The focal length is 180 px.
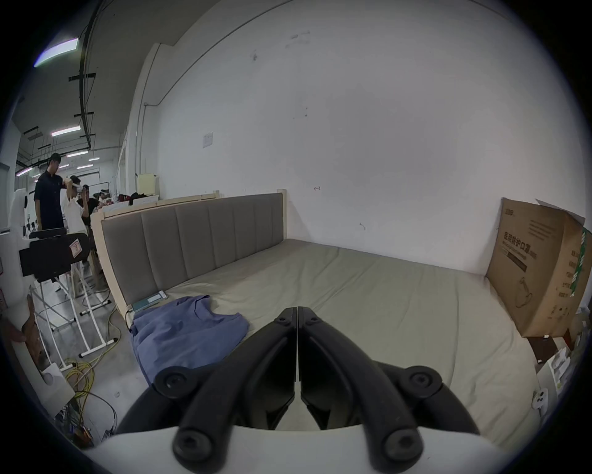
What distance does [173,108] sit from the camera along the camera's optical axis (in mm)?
2164

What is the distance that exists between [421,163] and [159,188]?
4.41 meters

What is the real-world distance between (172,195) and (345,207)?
3034mm

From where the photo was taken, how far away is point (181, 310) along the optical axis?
492mm

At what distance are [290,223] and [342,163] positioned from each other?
23.69 inches

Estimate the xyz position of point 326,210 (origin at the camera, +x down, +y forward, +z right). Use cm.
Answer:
(-18.7, 118.5, 21.1)

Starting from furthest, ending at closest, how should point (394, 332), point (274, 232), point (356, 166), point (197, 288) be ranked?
point (274, 232)
point (356, 166)
point (197, 288)
point (394, 332)

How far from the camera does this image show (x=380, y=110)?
2.644ft

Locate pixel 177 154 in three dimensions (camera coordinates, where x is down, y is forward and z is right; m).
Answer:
(-1.348, 2.220, -1.921)

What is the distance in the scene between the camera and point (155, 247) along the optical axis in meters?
0.56

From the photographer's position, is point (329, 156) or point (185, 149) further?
point (185, 149)

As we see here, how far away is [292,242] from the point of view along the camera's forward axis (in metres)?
1.28

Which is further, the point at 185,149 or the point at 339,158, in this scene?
the point at 185,149

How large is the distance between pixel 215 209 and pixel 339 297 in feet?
2.29

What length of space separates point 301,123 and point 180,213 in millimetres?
1006

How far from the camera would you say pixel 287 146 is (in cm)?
121.3

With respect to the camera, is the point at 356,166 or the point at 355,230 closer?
the point at 356,166

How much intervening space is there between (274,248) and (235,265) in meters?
0.32

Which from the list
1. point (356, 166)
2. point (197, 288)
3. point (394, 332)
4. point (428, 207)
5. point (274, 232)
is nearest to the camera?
point (394, 332)

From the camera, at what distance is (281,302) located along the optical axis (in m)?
0.61

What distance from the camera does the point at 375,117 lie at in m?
0.84

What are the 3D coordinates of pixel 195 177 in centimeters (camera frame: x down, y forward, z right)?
(-79.4, 200.0, -132.8)

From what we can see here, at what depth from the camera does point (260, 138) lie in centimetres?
131.8
